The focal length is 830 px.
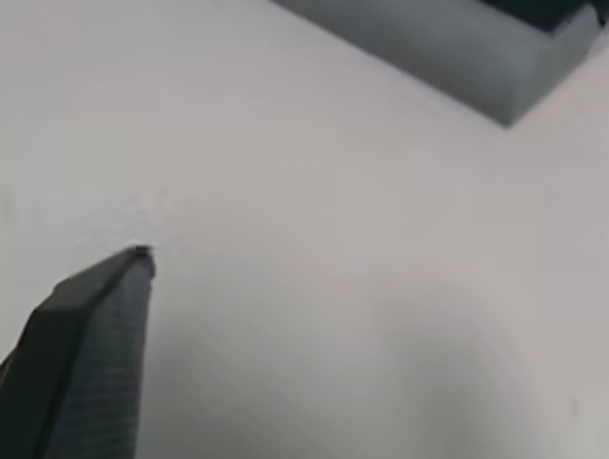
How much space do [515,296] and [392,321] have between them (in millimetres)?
37

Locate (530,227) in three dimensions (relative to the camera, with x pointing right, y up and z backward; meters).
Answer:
(0.069, 0.001, -0.250)

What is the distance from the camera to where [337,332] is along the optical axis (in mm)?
220

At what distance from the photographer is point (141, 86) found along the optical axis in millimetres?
287

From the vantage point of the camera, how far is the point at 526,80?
26.3 cm

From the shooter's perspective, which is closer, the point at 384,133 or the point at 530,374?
the point at 530,374

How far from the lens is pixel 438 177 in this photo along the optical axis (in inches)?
10.35

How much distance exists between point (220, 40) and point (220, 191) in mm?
80

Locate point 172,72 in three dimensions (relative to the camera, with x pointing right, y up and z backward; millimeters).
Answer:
(-47, 56, -294)

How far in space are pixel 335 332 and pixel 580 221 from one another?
0.089m

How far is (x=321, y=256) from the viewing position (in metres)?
0.237

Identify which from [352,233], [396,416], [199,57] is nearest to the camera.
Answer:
[396,416]

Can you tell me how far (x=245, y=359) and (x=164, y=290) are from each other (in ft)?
0.104

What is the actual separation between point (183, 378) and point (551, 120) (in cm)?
15.9

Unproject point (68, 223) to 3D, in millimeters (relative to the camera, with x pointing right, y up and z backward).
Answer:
(-68, 2, -241)

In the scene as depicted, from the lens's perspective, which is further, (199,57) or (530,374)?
(199,57)

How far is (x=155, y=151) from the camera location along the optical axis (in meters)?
0.264

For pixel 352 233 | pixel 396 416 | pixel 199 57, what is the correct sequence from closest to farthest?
pixel 396 416 < pixel 352 233 < pixel 199 57

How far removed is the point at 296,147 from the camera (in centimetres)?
26.9

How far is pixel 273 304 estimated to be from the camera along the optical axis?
0.738 ft

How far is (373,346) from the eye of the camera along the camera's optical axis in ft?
0.711

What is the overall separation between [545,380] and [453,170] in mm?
80

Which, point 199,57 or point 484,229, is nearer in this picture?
point 484,229
